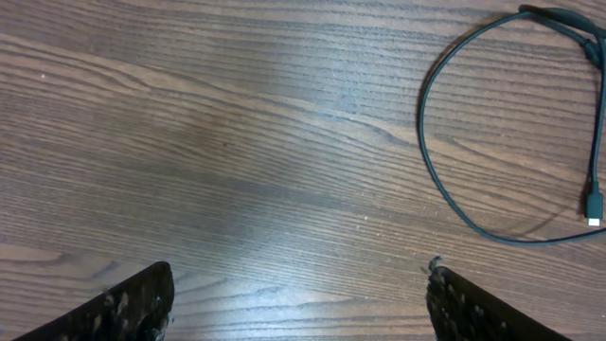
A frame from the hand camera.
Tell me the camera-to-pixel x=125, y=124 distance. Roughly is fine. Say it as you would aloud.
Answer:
twenty-four centimetres
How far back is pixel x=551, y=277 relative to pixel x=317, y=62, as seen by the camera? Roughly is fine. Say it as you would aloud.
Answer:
seven centimetres
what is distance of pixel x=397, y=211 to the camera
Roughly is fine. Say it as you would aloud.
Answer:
twenty-seven centimetres
